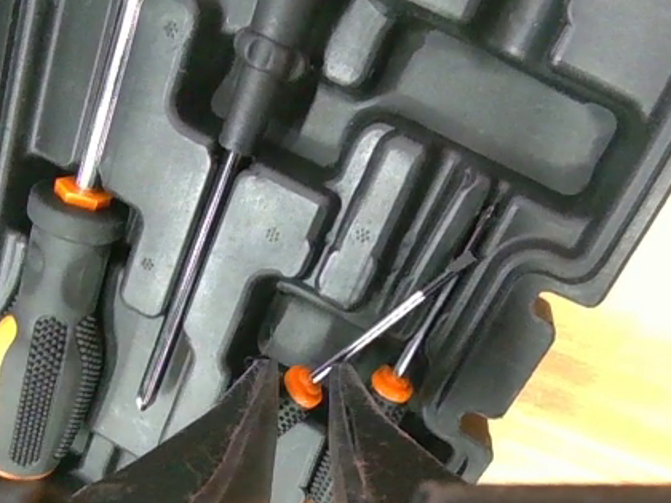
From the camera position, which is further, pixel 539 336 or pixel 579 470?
pixel 579 470

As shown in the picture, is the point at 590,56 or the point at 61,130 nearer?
the point at 590,56

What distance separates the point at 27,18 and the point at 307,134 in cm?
7.0

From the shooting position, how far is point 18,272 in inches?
6.88

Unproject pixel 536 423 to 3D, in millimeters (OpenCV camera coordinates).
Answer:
(56, 48, 171)

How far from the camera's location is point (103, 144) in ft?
0.516

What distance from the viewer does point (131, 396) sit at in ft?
0.615

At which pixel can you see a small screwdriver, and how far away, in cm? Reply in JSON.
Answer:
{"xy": [382, 326], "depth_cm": 14.8}

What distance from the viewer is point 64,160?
6.35 inches

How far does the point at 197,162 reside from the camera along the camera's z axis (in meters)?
0.150

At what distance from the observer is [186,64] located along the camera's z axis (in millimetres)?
146

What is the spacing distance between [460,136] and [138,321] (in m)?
0.102

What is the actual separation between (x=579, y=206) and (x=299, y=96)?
71mm

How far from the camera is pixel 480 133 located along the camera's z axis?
0.149 metres

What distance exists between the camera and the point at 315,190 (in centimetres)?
14.7

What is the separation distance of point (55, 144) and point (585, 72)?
12.7 cm

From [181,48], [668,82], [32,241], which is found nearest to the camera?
[668,82]

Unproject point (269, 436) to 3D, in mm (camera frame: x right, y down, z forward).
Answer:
(-14, 40, 132)
